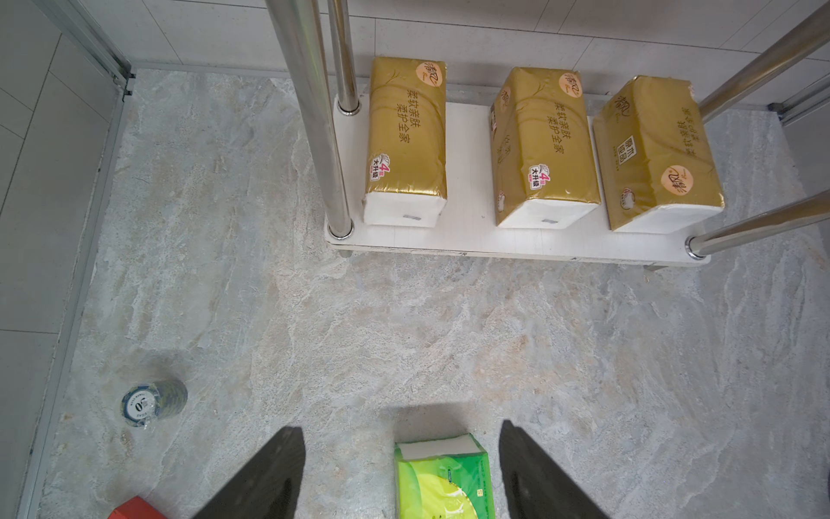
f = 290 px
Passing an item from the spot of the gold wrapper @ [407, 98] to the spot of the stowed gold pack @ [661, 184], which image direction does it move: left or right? Right
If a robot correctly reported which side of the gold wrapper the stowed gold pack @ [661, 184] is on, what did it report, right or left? Right
